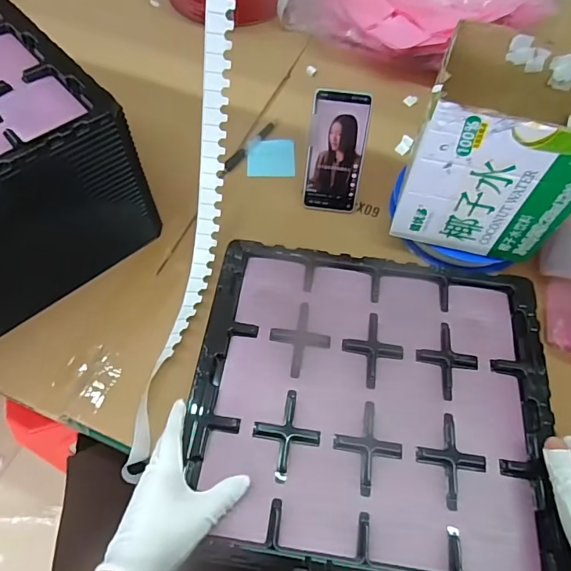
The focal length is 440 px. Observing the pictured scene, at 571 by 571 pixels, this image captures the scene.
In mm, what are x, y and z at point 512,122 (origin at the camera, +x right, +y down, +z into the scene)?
(213, -153, 417)

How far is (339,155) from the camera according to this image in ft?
2.036

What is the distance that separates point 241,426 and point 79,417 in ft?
0.664

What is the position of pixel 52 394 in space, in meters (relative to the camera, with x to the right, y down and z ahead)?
(-0.273, 0.128, 0.521)

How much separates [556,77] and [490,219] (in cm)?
16.9

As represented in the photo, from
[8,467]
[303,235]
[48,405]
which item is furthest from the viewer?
[8,467]

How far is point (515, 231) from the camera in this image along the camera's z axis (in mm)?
535

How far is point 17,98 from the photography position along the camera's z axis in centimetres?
47.5

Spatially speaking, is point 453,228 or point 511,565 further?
point 453,228

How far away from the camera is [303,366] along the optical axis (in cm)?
48.6

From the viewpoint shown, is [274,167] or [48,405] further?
[274,167]

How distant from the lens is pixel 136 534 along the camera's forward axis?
36.9 centimetres

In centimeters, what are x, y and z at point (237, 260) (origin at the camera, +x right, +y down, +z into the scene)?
(-5.9, -3.1, 54.4)

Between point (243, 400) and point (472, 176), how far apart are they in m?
0.345

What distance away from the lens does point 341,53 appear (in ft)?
2.764

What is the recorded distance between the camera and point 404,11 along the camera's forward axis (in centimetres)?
82.2

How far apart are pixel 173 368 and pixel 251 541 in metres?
0.210

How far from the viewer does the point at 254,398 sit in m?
0.468

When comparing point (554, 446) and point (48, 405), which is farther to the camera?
point (48, 405)

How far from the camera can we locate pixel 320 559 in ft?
1.283

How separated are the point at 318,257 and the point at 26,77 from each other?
382mm

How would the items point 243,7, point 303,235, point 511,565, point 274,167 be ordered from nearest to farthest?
point 511,565, point 303,235, point 274,167, point 243,7

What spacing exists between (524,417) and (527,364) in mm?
59
